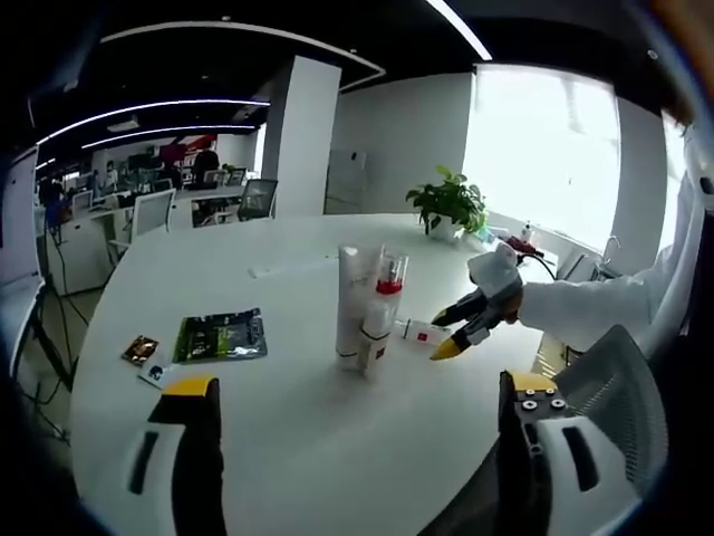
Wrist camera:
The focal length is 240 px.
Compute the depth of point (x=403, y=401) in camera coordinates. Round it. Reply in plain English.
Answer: Depth: 0.3 m.
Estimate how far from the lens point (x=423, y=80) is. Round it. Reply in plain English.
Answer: 2.3 m or so.
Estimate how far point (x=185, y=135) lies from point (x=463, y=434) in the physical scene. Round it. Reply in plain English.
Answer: approx 7.0 m
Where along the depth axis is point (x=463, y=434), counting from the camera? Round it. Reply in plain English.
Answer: Roughly 0.2 m from the viewpoint.
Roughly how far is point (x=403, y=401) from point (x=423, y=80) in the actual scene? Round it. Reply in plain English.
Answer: It's about 3.4 m.
